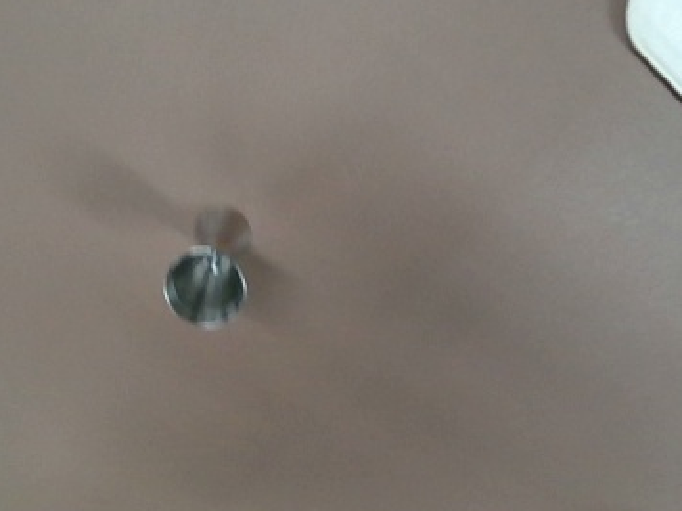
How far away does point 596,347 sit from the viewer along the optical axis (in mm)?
586

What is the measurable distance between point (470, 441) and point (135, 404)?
275 millimetres

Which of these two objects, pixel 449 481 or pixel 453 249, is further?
pixel 449 481

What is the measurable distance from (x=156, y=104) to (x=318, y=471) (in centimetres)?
31.8

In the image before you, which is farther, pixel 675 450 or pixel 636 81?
pixel 675 450

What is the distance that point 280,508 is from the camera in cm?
62.0

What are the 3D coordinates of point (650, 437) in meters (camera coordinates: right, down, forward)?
(0.262, 0.154, 0.617)

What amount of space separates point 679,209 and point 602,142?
8.1 cm

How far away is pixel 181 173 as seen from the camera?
525 millimetres

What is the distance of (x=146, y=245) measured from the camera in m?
0.541

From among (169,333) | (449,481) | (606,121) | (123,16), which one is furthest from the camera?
(449,481)

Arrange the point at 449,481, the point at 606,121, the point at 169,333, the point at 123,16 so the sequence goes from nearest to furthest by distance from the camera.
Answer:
the point at 123,16, the point at 606,121, the point at 169,333, the point at 449,481

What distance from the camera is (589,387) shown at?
59.7 centimetres

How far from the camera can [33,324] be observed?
0.556 m

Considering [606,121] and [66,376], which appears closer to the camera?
[606,121]

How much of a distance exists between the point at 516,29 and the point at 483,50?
25 mm

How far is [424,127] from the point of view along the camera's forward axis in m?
0.524

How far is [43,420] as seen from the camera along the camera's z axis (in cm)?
58.2

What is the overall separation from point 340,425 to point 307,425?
1.05 inches

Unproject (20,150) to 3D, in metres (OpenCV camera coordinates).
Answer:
(-0.220, -0.071, 0.514)

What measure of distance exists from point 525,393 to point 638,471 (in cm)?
13.5

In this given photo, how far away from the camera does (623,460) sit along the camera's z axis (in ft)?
2.042

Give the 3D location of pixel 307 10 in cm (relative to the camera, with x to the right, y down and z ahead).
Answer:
(-2.2, -15.7, 49.6)
